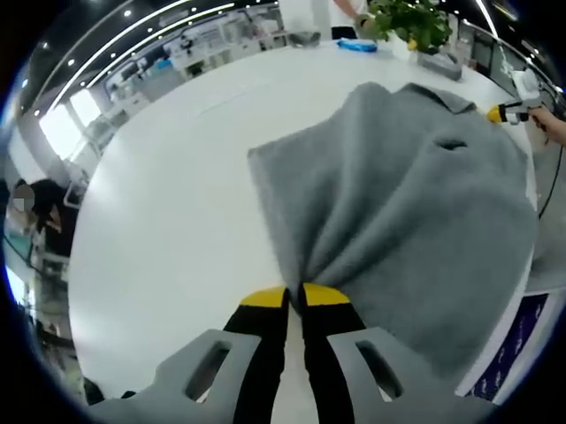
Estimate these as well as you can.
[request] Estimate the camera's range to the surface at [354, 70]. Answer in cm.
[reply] About 37.8 centimeters from the camera.
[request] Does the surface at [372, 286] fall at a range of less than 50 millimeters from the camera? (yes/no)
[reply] no
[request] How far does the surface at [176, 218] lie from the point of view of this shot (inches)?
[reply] It's 7.4 inches away.
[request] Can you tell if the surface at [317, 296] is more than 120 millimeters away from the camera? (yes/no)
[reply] no
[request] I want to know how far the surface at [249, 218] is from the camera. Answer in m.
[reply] Estimated at 0.169 meters.
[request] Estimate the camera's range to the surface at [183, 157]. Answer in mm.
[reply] 259 millimeters.
